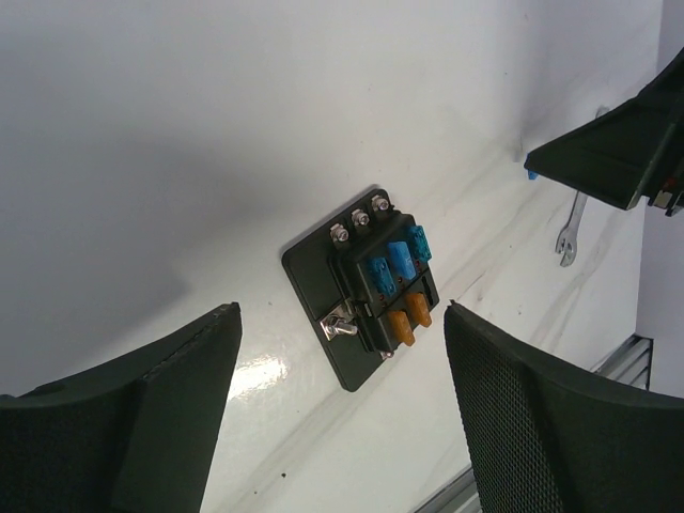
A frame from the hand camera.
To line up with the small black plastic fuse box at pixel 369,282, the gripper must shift right.
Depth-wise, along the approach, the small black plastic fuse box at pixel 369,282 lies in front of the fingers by 2.5 centimeters.
